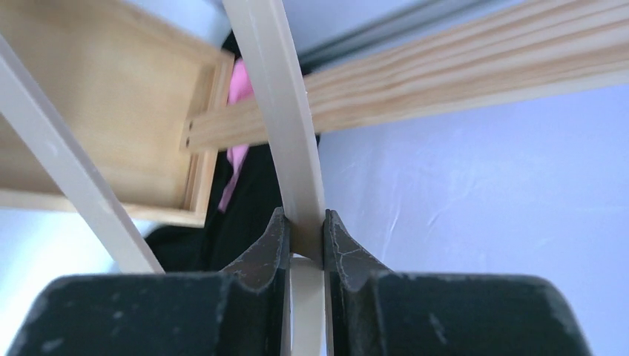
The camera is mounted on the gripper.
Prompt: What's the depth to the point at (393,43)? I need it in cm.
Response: approx. 45.4 cm

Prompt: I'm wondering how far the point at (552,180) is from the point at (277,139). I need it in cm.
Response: approx. 28.4 cm

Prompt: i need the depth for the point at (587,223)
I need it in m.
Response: approx. 0.258 m

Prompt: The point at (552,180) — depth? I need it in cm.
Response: approx. 28.3 cm

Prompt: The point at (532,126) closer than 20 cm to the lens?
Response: no

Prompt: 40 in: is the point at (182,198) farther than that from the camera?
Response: no

